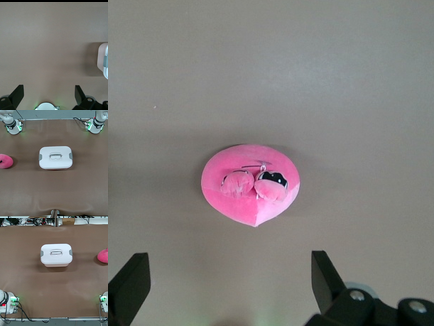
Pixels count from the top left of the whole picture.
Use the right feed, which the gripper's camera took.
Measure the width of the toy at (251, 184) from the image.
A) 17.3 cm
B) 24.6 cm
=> A
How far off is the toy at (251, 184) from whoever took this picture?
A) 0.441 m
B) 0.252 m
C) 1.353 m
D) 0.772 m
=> A
